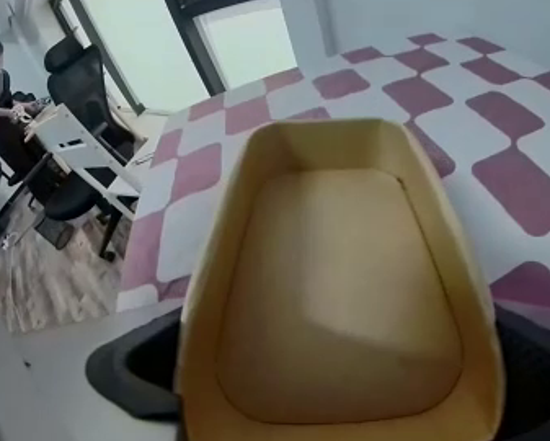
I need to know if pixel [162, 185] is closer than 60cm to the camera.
Yes.
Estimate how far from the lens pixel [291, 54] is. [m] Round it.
0.95m from the camera.
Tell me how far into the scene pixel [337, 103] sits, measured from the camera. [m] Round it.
I'd say 0.28m.
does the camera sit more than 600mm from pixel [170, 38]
Yes.
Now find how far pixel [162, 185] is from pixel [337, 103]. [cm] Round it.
Close to 24cm.
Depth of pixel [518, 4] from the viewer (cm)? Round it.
Roughly 20cm.
